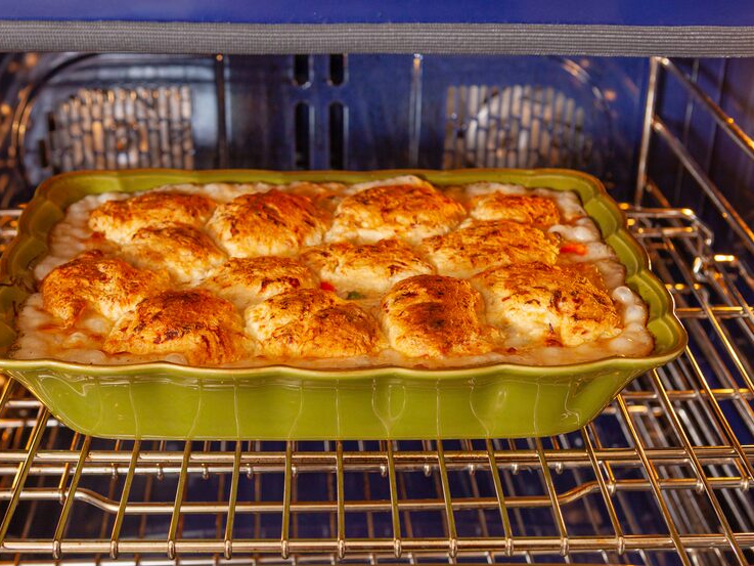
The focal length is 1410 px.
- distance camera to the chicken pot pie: 800 mm
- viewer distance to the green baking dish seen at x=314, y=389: 703 mm
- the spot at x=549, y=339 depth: 744 mm
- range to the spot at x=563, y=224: 854 mm
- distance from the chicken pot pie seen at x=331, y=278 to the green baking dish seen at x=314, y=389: 112 mm
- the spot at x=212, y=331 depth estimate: 726 mm
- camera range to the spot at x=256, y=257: 813 mm
